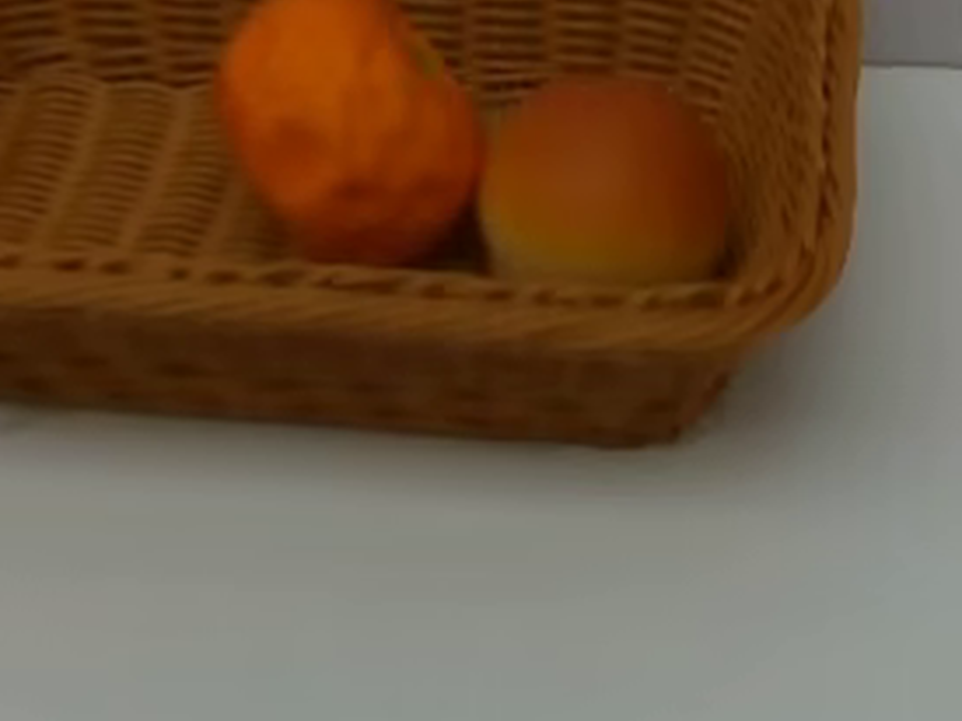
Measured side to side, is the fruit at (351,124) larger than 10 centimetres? Nope.
